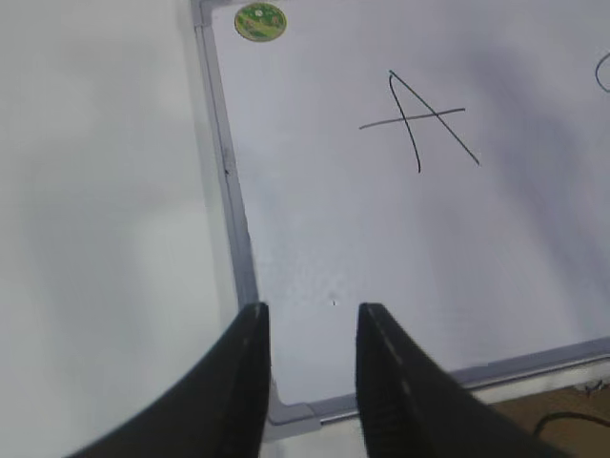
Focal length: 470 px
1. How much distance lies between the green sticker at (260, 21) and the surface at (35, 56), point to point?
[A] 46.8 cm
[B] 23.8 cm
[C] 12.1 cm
[B] 23.8 cm
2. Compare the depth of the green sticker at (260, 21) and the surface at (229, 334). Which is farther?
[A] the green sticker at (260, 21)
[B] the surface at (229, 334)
[A] the green sticker at (260, 21)
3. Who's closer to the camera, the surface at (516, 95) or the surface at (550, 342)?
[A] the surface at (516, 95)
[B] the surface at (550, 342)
[B] the surface at (550, 342)
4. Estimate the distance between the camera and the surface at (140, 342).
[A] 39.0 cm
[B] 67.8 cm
[A] 39.0 cm
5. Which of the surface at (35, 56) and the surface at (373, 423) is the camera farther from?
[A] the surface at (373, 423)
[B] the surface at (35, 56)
[B] the surface at (35, 56)
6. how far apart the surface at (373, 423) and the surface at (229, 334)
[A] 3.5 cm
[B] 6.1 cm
[A] 3.5 cm
